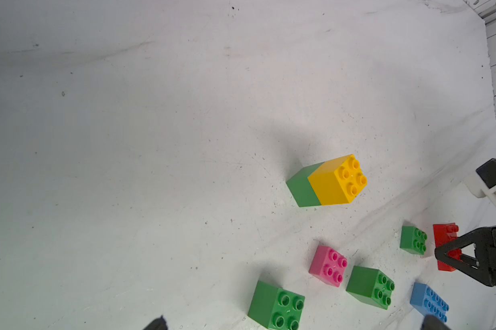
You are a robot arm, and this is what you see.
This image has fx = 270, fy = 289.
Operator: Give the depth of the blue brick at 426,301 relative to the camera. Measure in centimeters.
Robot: Approximately 38.5 cm.
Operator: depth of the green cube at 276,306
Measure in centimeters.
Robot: Close to 23.0 cm.
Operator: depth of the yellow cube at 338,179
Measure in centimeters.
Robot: It's about 23.8 cm away.
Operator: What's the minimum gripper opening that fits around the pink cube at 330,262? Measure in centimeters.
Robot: I'd put it at 3.7 cm.
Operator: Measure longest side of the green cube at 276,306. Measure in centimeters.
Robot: I'd guess 4.6 cm.
